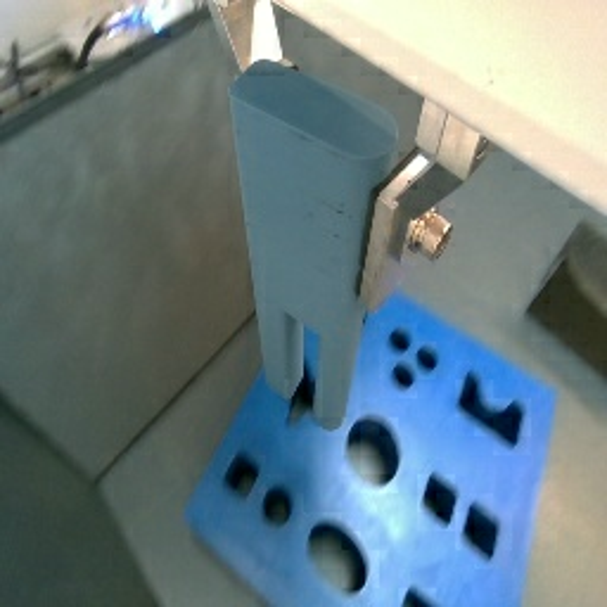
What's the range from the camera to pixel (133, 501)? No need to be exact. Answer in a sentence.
Its depth is about 325 mm.
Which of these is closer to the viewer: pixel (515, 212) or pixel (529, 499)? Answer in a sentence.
Pixel (529, 499) is in front.
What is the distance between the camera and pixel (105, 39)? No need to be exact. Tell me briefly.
About 550 mm.
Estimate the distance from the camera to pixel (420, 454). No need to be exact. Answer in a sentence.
It's about 296 mm away.
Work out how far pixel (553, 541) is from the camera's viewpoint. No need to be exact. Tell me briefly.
Around 316 mm.
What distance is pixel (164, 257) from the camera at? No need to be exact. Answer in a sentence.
I'd estimate 346 mm.
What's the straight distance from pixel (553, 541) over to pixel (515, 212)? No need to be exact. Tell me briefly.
Around 296 mm.
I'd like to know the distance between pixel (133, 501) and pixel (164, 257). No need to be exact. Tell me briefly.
Estimated: 166 mm.
